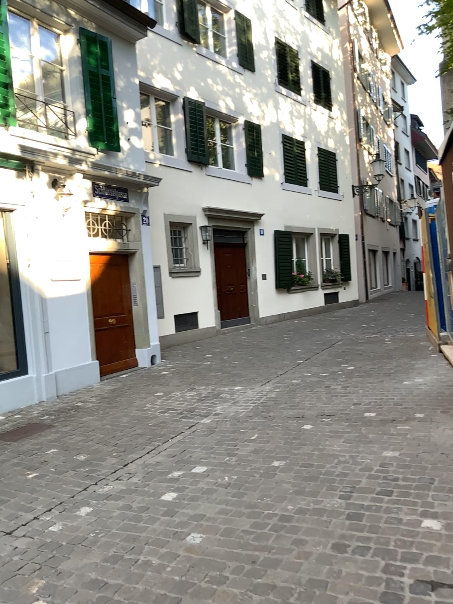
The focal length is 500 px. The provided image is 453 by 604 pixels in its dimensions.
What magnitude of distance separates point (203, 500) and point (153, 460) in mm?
909

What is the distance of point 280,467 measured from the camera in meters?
3.48

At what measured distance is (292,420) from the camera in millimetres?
4547

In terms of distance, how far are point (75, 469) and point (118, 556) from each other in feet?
4.80

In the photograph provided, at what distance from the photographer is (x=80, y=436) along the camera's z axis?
4699mm

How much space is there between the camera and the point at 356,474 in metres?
3.22

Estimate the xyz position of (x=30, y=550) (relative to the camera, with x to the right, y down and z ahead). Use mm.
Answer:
(-1044, 1363, 2695)

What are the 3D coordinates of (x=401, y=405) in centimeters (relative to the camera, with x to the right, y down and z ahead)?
(161, 101, 461)

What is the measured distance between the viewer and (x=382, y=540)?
95.3 inches

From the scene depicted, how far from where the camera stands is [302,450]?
3756 millimetres

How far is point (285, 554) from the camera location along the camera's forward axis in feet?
7.86

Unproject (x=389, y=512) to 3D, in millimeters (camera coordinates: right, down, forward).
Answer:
(875, 1156, 2684)

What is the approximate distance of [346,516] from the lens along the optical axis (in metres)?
2.69

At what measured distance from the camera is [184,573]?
232 centimetres
